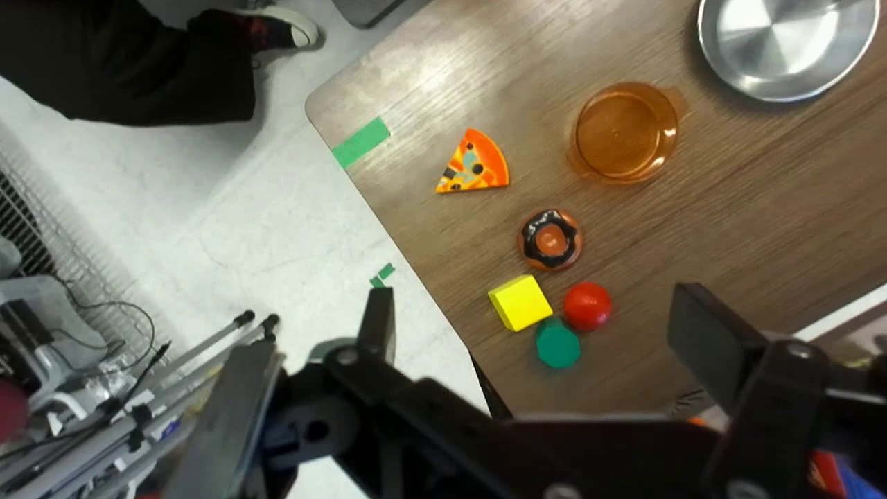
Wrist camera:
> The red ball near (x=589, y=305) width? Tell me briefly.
The red ball near (x=589, y=305): about 0.042 metres.
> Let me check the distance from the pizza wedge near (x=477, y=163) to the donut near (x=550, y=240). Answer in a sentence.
My estimate is 0.098 metres.
